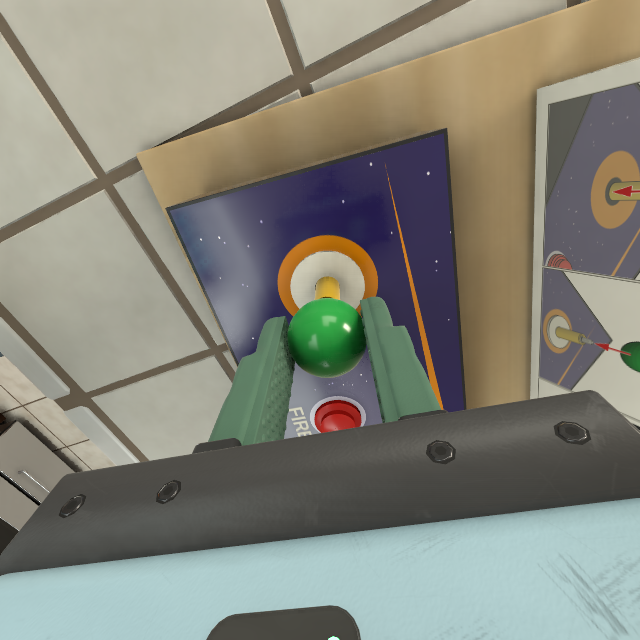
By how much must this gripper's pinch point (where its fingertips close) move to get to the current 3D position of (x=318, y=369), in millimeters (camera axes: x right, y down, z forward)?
(-4, 17, -20)

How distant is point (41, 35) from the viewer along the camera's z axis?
0.197 meters

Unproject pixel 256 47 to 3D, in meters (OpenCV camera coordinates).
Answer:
(-0.038, -0.163, 0.196)

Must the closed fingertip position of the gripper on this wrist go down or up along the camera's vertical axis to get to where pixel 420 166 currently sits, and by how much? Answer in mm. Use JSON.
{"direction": "up", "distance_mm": 80}

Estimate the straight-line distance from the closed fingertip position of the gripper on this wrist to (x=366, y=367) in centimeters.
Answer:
8.2

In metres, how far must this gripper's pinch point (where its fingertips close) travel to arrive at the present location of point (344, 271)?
0.049

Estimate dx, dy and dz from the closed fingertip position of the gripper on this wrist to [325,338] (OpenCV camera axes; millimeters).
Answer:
(-1, 4, -26)

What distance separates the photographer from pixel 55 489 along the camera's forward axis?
7.0 centimetres

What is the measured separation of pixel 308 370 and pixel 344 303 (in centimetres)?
3.2

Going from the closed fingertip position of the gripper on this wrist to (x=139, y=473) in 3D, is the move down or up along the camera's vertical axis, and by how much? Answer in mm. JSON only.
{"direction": "down", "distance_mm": 29}

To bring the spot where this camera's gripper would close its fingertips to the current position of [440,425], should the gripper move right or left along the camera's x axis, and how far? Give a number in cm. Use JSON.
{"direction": "right", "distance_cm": 1.9}

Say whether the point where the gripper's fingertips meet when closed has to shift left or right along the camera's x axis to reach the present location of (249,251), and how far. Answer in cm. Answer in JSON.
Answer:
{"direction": "left", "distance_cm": 4.4}

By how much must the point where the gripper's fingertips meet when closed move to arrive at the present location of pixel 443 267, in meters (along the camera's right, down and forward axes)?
(0.068, -0.033, 0.036)

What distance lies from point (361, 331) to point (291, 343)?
2.9cm

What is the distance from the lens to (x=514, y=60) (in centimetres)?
18.8

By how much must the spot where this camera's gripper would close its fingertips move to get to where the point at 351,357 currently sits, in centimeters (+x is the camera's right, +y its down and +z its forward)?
(0.9, 1.2, -2.1)

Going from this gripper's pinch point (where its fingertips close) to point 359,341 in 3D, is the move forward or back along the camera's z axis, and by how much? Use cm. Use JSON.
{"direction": "back", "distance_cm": 2.0}

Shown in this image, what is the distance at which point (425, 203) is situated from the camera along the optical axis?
0.567 feet

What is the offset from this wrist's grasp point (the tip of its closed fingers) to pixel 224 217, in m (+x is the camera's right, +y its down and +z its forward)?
(-0.055, -0.059, 0.027)

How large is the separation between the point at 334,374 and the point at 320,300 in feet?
0.103
